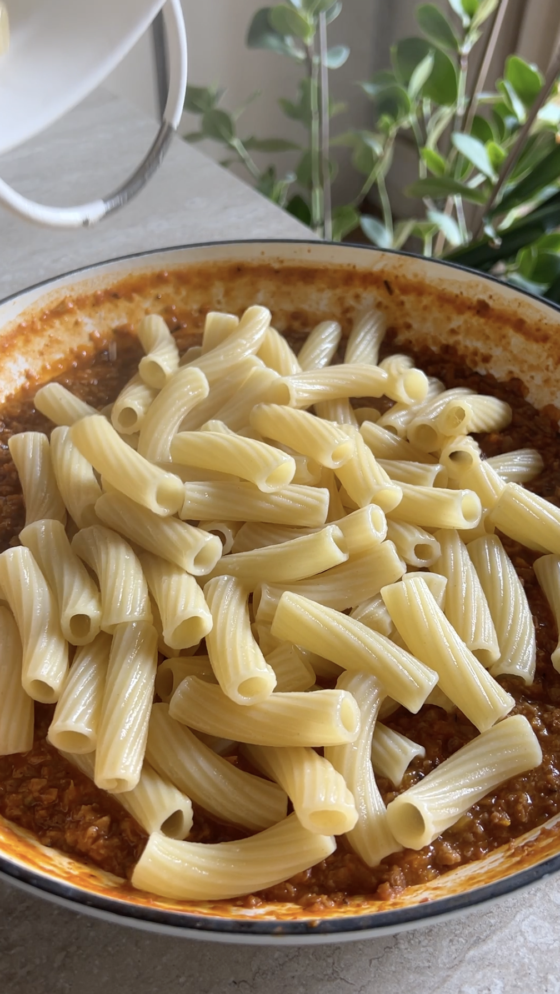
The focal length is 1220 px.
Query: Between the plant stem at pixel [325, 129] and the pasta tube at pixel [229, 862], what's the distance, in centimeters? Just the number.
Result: 42.4
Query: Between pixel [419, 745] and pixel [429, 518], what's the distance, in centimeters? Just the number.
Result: 7.0
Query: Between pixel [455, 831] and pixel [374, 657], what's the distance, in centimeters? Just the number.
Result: 5.2
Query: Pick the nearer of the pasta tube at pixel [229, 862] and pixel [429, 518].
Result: pasta tube at pixel [229, 862]
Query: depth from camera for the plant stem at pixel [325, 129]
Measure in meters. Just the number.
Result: 0.632
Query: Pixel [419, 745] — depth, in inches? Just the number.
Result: 13.6
